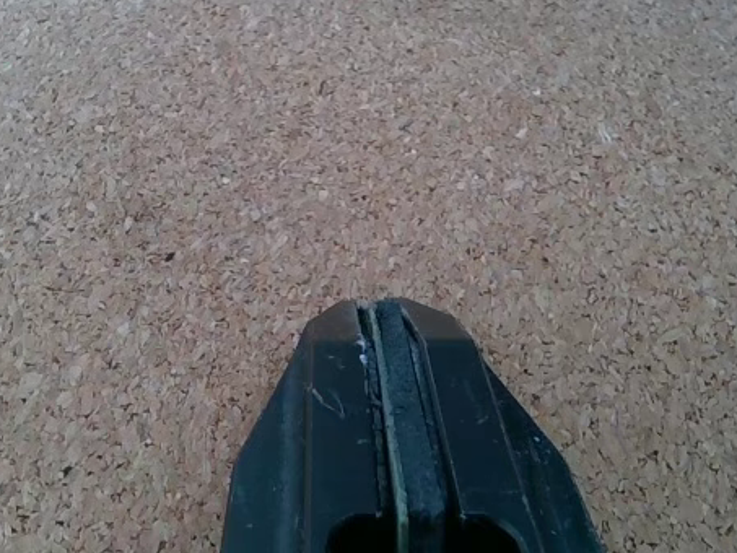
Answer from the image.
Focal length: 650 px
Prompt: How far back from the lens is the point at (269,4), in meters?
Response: 0.148 m.

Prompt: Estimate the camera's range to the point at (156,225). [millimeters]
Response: 117 mm.

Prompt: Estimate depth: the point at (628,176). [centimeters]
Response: 12.8 cm.

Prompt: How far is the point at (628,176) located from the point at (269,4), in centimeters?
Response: 8.8 cm.

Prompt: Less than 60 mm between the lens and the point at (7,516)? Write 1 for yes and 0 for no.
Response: 0

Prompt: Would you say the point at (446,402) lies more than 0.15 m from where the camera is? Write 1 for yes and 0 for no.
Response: 0

